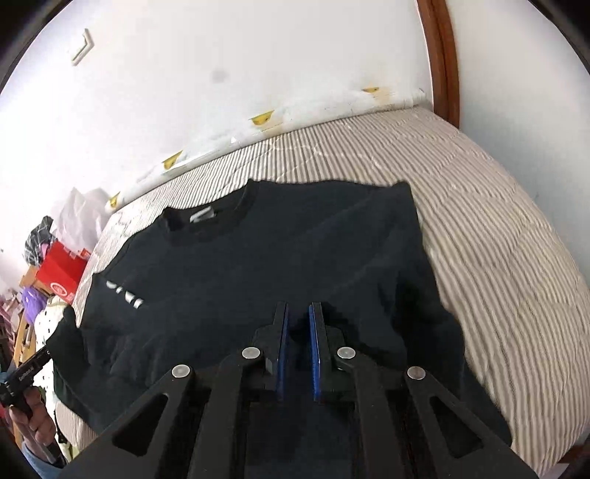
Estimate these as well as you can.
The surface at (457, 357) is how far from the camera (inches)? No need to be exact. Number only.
4
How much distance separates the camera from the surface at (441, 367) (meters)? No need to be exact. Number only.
0.11
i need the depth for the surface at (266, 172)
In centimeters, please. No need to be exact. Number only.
35
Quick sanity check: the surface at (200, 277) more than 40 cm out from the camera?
no
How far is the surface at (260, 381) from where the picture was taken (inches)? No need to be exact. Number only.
3
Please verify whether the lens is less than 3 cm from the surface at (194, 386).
no
